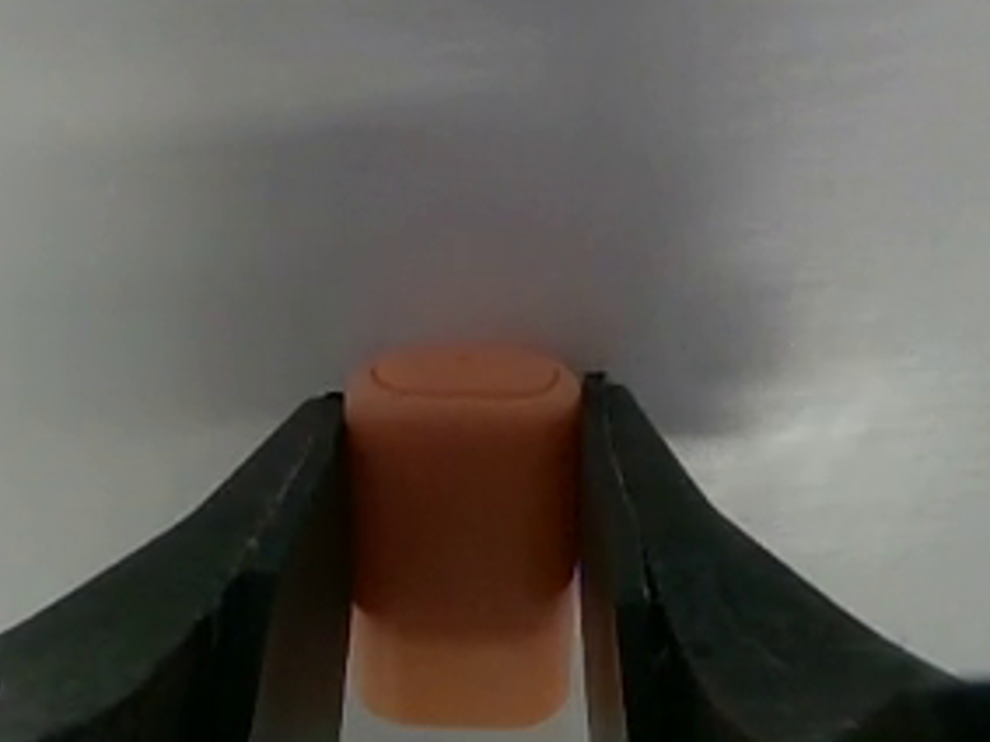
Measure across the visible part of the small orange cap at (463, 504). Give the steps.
Actual span ≈ 3.8 cm
Edge pixels: (463, 344), (463, 729)
Apparent span = 729 - 344 = 385 px
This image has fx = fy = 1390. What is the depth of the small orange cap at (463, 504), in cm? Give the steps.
Distance = focal length × actual span / apparent span = 1390 × 3.8 / 385 = 13.7 cm
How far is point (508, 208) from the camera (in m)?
0.15
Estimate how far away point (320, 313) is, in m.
0.15
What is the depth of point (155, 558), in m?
0.10
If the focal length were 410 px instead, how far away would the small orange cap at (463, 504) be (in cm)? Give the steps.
Distance = focal length × actual span / apparent span = 410 × 3.8 / 385 = 4.0 cm
